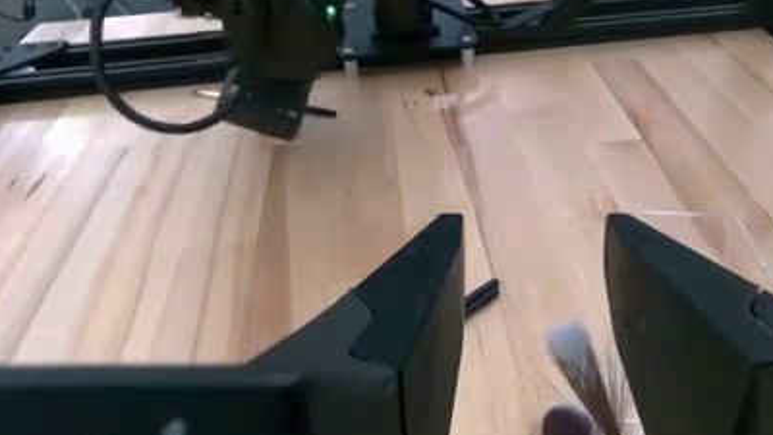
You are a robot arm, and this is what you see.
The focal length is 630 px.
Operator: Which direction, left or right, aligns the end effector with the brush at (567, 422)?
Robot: To center on the brush at (567, 422), the arm must translate right.
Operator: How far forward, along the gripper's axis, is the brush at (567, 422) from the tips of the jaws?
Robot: The fingertips would come level with the brush at (567, 422) after a forward move of 12.2 cm.
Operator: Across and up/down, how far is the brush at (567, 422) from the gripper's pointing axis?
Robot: In the gripper frame, pointing the fingers straight at the brush at (567, 422) calls for a shift of 2.8 cm right and 15.9 cm down.
